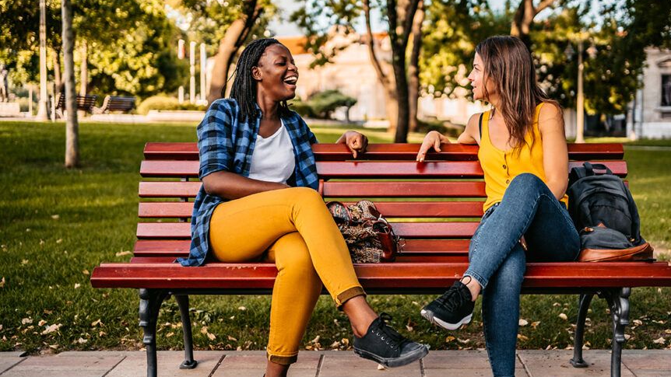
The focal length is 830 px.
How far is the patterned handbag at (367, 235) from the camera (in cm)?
369.1
